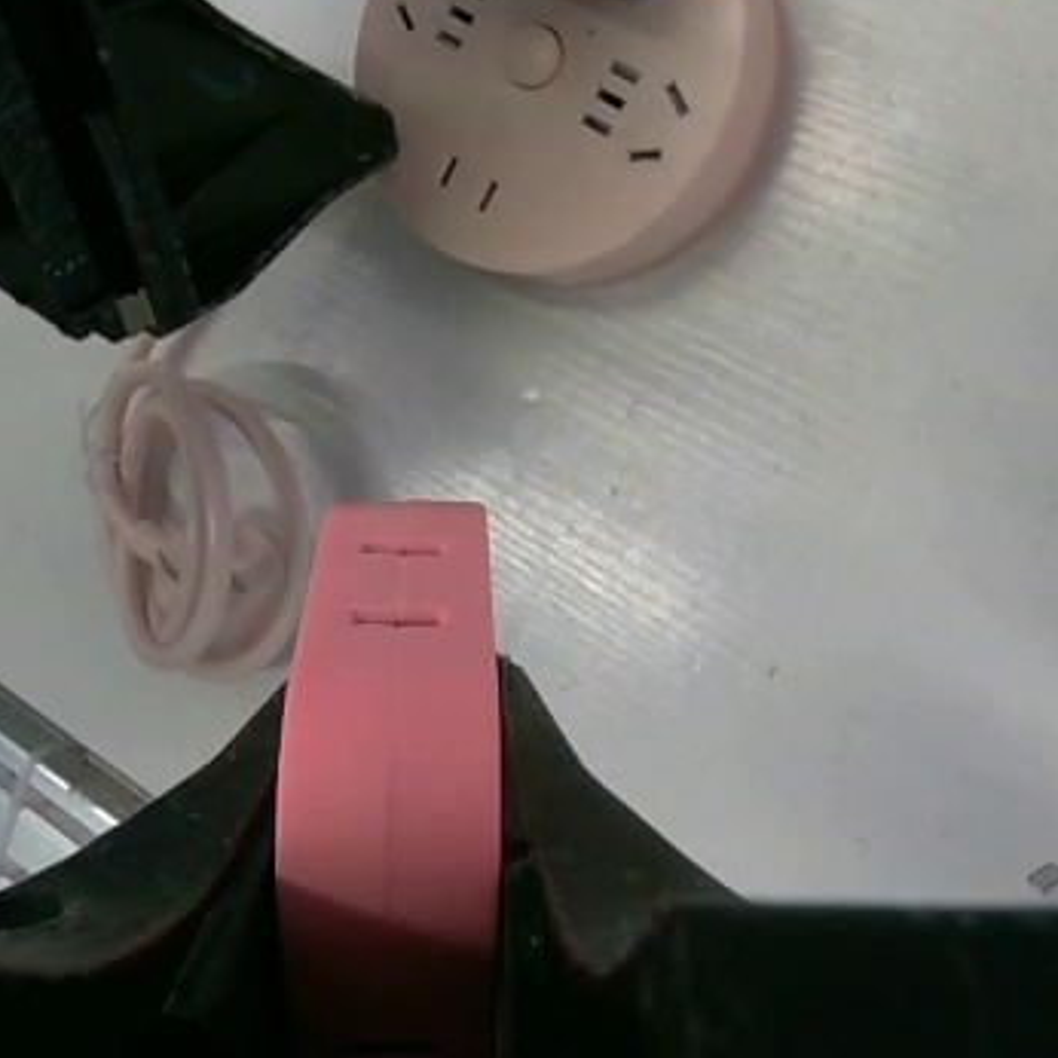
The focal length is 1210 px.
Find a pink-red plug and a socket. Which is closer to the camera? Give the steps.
Pink-red plug: at (395, 854), depth: about 8.8 cm
Socket: at (631, 151), depth: about 27.5 cm
Compare the depths: 8.8 < 27.5
Closer: pink-red plug
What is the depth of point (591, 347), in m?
0.311
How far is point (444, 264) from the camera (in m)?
0.327
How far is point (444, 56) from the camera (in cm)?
29.0
